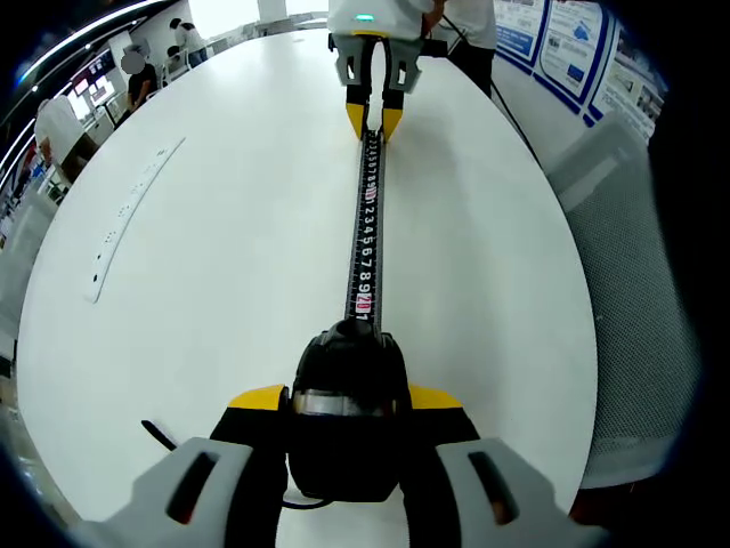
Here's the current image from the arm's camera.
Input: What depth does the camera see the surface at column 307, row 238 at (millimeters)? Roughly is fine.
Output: 194
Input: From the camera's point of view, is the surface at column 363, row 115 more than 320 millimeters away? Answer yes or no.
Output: No
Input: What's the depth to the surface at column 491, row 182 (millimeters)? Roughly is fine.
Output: 234
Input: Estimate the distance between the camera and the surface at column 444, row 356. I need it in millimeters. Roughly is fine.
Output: 156
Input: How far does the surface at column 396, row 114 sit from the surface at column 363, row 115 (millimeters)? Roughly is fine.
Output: 36
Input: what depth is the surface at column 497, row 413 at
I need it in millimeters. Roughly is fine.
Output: 136
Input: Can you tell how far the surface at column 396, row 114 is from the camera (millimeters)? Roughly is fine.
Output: 208
